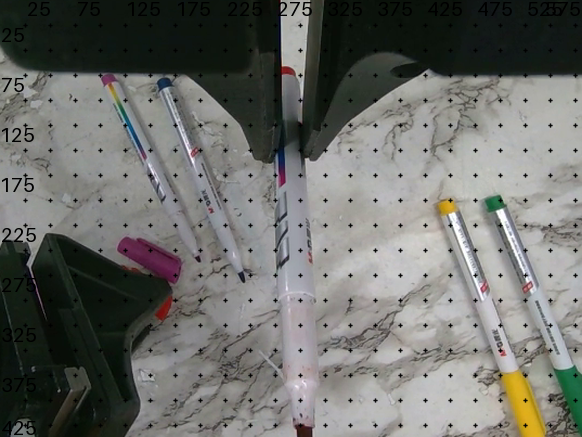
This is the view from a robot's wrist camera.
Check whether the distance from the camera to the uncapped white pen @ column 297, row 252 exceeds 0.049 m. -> yes
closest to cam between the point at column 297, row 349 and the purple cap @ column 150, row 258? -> point at column 297, row 349
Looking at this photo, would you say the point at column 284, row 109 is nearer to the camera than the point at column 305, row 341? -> no
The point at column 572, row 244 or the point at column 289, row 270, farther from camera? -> point at column 572, row 244
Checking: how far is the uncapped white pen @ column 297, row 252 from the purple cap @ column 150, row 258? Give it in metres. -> 0.162
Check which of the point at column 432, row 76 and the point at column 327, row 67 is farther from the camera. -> point at column 432, row 76
